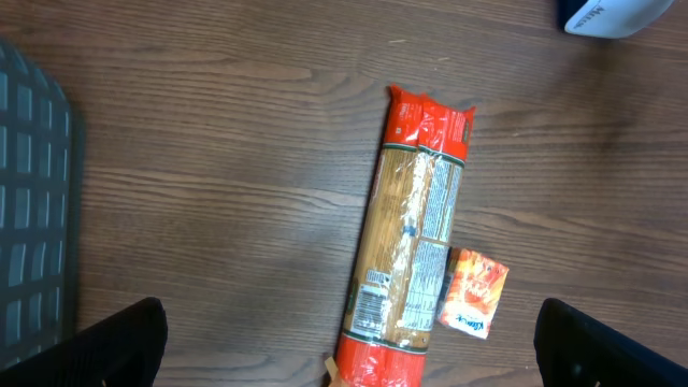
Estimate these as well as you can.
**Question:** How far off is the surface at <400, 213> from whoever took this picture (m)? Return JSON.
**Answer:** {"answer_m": 0.322}

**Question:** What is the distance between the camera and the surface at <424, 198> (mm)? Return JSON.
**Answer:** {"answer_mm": 323}

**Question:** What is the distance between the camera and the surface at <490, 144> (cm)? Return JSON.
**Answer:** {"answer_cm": 37.6}

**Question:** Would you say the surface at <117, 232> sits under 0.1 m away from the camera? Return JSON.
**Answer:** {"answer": false}

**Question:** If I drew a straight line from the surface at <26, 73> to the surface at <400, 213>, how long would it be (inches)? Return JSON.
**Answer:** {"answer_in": 11.8}

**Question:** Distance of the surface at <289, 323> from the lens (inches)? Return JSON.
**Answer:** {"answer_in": 13.2}

